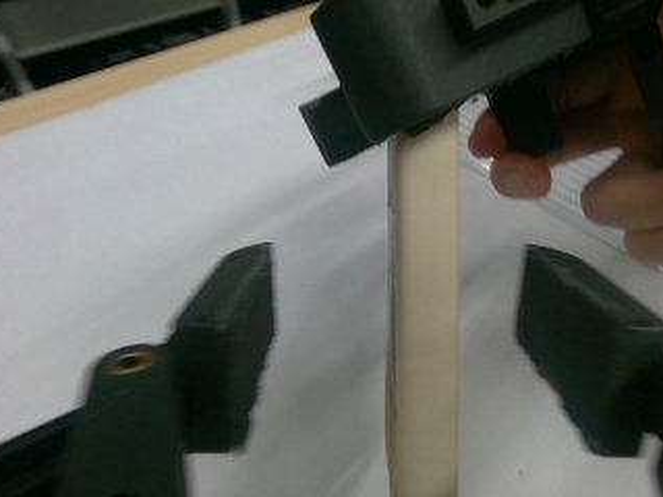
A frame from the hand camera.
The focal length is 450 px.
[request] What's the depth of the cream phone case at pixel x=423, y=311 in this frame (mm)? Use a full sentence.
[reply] Seen from the camera, the cream phone case at pixel x=423, y=311 lies at a depth of 71 millimetres.
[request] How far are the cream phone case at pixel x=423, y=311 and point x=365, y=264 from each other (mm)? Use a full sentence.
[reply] The actual distance between the cream phone case at pixel x=423, y=311 and point x=365, y=264 is close to 169 millimetres.
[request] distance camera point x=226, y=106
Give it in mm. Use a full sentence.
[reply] The estimated depth of point x=226, y=106 from the camera is 352 millimetres.
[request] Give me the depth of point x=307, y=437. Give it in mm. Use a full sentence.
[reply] Seen from the camera, point x=307, y=437 lies at a depth of 180 millimetres.
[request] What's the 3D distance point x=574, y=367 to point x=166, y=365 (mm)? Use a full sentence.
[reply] The actual distance between point x=574, y=367 and point x=166, y=365 is close to 67 millimetres.
